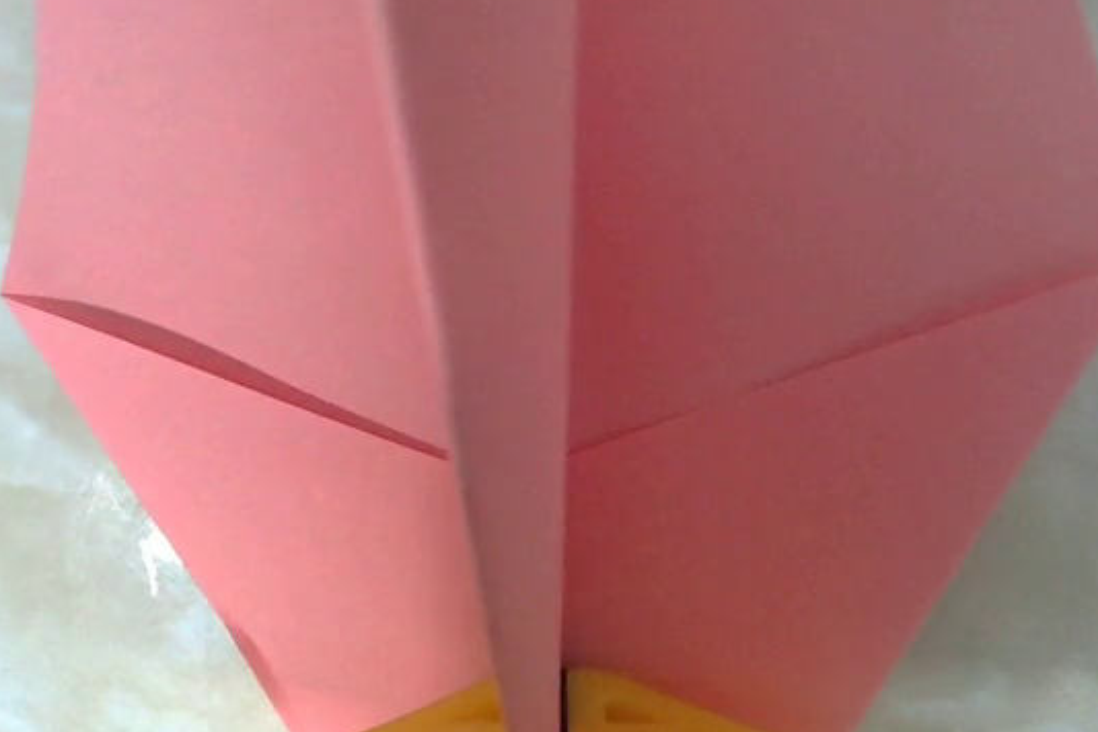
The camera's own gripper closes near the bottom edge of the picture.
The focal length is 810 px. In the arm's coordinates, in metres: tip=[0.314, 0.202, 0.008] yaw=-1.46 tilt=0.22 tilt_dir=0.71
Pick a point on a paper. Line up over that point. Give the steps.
Paper: pixel (698, 241)
Going straight down, the gripper lands at: (558, 709)
Gap right in the image: about 0.013 m
Gap up in the image: about 0.054 m
Image right, in the arm's axes = (cos(yaw), sin(yaw)) = (cos(-1.46), sin(-1.46)) = (0.111, -0.994)
Image up, in the arm's axes = (-sin(yaw), cos(yaw)) = (0.994, 0.111)
Move = gap right * image right + gap up * image up = 0.013 * (0.111, -0.994) + 0.054 * (0.994, 0.111) = (0.055, -0.007) m
Target = tip + move = (0.314, 0.202) + (0.055, -0.007) = (0.369, 0.195) m
Distance to move = sqrt(0.055^2 + (-0.007)^2) = 0.055 m
Lined up to begin with (within 0.02 m)? 0.055 >= 0.02, so no
